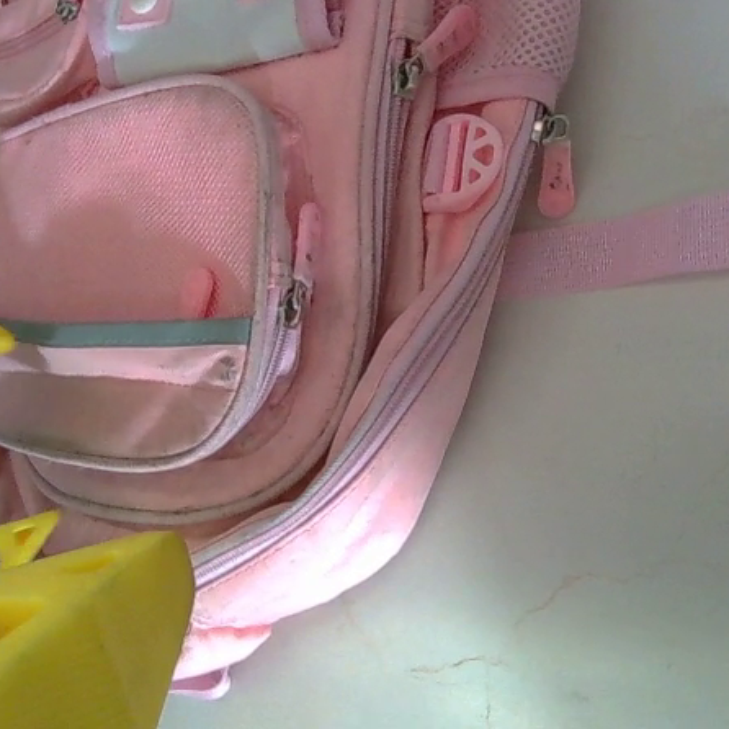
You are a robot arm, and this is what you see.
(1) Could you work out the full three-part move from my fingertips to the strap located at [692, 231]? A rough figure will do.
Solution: 8 cm to the right, 1 cm up and 14 cm forward, relative to the hand.
